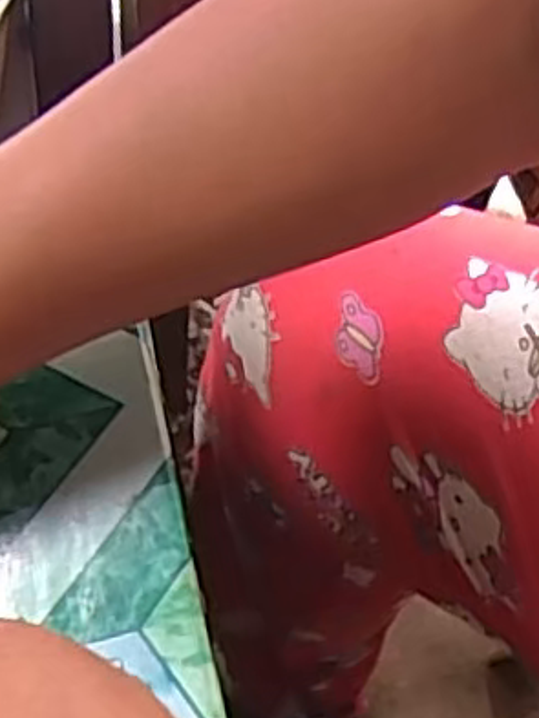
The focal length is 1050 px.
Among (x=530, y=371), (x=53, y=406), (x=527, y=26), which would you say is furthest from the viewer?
(x=530, y=371)

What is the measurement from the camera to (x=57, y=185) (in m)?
0.28

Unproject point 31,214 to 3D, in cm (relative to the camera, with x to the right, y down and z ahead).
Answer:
(-6.2, -3.8, 27.8)

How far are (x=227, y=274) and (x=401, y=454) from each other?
0.15 meters

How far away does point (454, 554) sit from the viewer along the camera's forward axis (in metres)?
0.43

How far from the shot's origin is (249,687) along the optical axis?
695mm

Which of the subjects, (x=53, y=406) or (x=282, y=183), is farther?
(x=53, y=406)

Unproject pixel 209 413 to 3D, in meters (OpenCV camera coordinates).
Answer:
(-0.028, 0.025, 0.519)

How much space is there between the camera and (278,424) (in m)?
0.45

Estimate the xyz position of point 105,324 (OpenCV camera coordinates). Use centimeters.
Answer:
(-4.5, -1.0, 29.5)

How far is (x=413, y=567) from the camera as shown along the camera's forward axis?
17.73 inches

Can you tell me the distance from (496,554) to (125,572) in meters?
0.17

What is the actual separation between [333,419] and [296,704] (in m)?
0.32

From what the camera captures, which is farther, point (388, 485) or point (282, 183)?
point (388, 485)

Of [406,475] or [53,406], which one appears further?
[406,475]

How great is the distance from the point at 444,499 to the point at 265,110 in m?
0.20

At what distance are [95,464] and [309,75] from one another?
0.14 metres

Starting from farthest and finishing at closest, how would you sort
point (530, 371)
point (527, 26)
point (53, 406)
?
point (530, 371) > point (53, 406) > point (527, 26)

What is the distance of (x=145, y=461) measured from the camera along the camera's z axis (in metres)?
0.33

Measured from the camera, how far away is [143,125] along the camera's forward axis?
0.906 feet

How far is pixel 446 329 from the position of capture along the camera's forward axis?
407mm

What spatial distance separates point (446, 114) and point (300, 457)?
0.673 feet

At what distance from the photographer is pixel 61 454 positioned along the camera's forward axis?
0.34 meters
